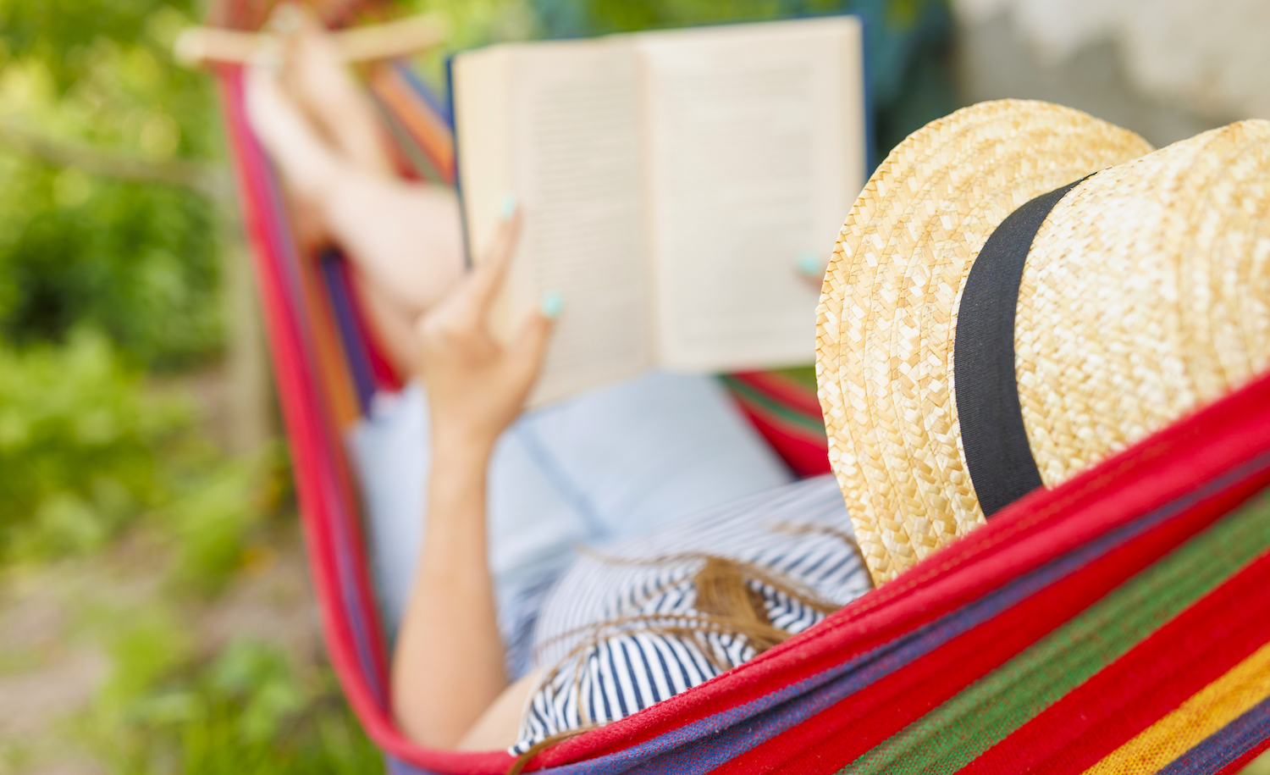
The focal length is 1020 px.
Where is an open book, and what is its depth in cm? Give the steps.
Location: (665, 188)
Endpoints: (470, 234), (863, 146)
Apparent size = sqrt((863 - 470)^2 + (234 - 146)^2) = 403 px
Real size: about 28.6 cm
Distance from the camera = focal length * real size / apparent size = 1020 * 28.6 / 403 = 72.4 cm
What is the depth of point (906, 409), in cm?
44.0
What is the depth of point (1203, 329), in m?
0.379
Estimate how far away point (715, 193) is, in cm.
74.1
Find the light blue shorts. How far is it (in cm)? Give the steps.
Location: (561, 483)
Endpoints: (367, 528), (759, 437)
Apparent size = sqrt((759 - 367)^2 + (528 - 437)^2) = 402 px
Real size: about 35.1 cm
Distance from the camera = focal length * real size / apparent size = 1020 * 35.1 / 402 = 89.1 cm
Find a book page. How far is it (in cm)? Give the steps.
Location: (573, 206)
Endpoints: (558, 43), (588, 386)
Apparent size = sqrt((588 - 558)^2 + (386 - 43)^2) = 344 px
Real size: about 23.7 cm
Distance from the camera = focal length * real size / apparent size = 1020 * 23.7 / 344 = 70.3 cm
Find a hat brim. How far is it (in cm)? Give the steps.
Location: (919, 310)
Endpoints: (870, 569), (1000, 101)
Apparent size = sqrt((1000 - 870)^2 + (569 - 101)^2) = 486 px
Real size: about 21.4 cm
Distance from the camera = focal length * real size / apparent size = 1020 * 21.4 / 486 = 44.9 cm
